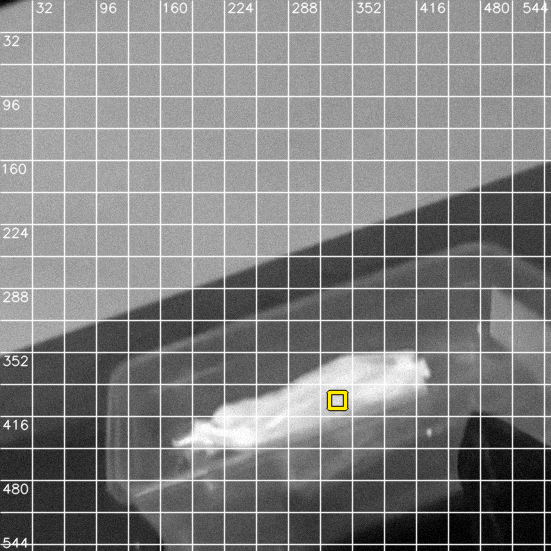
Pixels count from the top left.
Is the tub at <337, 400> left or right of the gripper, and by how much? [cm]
right: 10.2 centimeters
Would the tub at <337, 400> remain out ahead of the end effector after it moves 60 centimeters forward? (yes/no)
no
